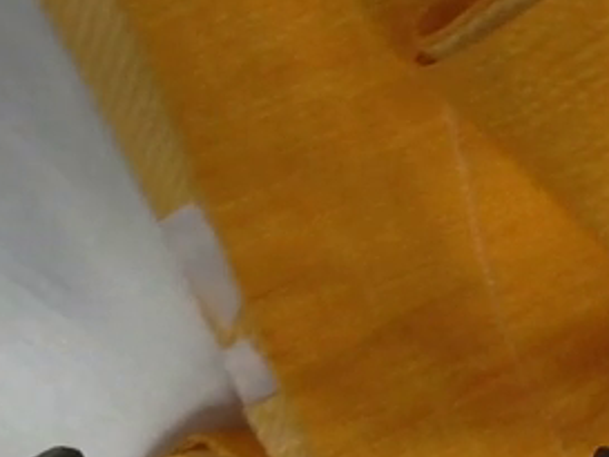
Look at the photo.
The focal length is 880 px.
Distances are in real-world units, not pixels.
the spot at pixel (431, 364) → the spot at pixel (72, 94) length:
83 mm.
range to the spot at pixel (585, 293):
173 mm.
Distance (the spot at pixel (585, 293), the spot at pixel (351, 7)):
74 mm.
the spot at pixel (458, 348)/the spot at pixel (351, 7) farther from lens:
The spot at pixel (458, 348).
